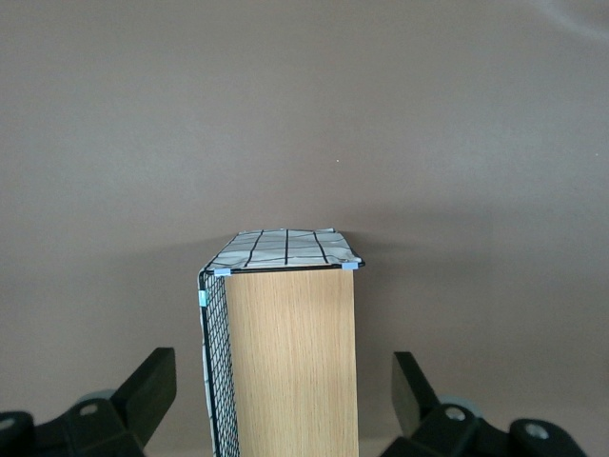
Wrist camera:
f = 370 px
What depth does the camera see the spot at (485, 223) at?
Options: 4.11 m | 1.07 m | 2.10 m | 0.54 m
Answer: 0.54 m
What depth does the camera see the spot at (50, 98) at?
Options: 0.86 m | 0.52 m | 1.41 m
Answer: 0.52 m
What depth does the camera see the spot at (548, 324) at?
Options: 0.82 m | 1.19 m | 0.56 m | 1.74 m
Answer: 0.56 m
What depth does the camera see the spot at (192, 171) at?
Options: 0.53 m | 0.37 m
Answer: 0.53 m
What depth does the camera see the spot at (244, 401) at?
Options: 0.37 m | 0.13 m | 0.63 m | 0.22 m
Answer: 0.37 m
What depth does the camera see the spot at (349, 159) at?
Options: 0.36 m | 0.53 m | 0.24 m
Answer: 0.53 m
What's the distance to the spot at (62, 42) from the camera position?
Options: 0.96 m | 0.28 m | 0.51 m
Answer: 0.51 m
